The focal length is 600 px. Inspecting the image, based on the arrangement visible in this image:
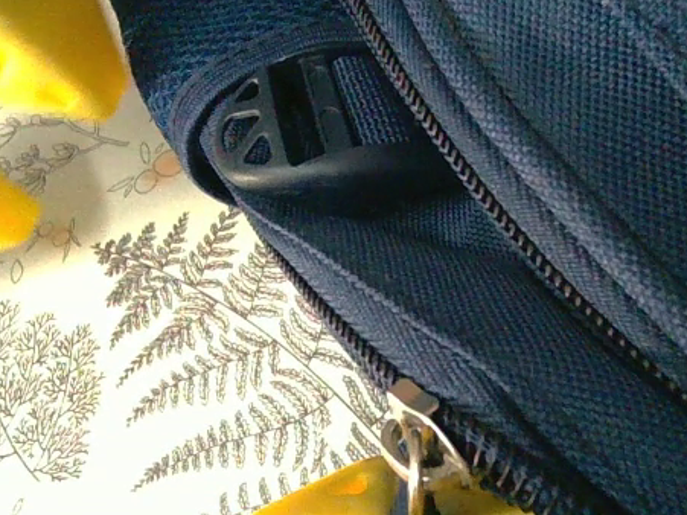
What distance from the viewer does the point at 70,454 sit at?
16.7 cm

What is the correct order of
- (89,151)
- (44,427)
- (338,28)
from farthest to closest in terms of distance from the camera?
1. (89,151)
2. (44,427)
3. (338,28)

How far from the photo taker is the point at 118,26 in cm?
12.7

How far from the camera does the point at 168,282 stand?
0.187m

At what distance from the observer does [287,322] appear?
0.167 meters

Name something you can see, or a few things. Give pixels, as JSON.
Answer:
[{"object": "backpack", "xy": [642, 128]}]

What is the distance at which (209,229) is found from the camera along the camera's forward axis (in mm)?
192

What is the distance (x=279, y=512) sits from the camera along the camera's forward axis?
0.075 metres

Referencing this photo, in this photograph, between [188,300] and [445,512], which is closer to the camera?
[445,512]

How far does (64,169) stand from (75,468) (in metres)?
0.112

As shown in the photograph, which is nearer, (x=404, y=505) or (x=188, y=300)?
(x=404, y=505)

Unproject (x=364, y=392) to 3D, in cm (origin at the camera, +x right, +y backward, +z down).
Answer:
(0.6, -15.0, 3.4)

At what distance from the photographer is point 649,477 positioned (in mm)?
62

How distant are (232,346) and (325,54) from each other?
0.093m

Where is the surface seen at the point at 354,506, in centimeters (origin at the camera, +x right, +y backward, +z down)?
(0.1, -7.5, 3.2)

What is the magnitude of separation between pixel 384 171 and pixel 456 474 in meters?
0.045

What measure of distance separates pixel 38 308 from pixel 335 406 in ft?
0.351

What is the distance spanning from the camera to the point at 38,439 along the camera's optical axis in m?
0.173
